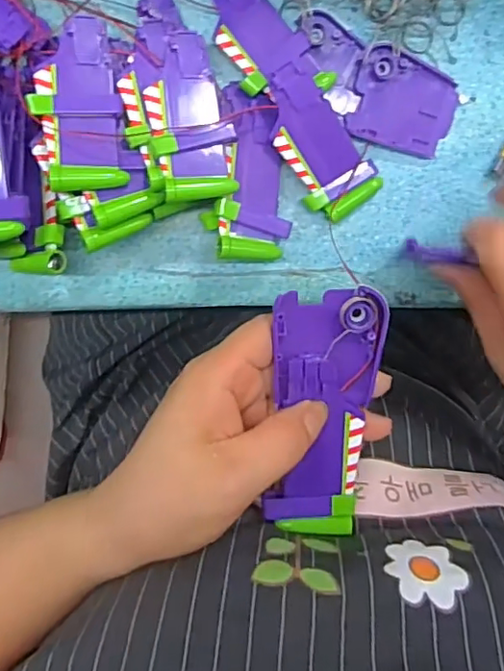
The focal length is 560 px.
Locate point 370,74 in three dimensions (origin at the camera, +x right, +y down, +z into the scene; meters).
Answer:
(0.067, -0.148, 0.290)

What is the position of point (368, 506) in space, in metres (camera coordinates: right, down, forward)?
(0.061, 0.084, 0.310)

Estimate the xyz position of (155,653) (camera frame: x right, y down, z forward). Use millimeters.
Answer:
(-36, 115, 238)

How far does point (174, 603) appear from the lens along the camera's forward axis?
0.819 feet

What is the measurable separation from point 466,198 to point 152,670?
0.272 m

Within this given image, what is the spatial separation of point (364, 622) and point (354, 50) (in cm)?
27.6

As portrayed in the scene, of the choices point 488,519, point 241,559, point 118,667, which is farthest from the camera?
point 488,519

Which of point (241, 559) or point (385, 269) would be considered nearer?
point (241, 559)

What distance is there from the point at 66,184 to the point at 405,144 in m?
0.187

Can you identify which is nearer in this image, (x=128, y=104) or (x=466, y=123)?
(x=128, y=104)

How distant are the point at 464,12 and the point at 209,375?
0.809 feet

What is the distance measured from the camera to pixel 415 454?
334 mm

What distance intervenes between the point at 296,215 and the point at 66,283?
14.1cm

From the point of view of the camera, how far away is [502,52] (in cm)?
29.5

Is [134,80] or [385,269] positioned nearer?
[134,80]

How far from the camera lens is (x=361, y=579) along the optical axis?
0.835ft

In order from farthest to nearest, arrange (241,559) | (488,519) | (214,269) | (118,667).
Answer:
1. (214,269)
2. (488,519)
3. (241,559)
4. (118,667)

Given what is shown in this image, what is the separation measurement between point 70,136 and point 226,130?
3.09 inches

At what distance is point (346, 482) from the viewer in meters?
0.289

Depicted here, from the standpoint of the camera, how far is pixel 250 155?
0.293m

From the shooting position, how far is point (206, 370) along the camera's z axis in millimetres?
257

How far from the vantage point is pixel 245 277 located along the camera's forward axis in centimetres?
33.0

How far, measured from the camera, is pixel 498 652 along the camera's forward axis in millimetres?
238
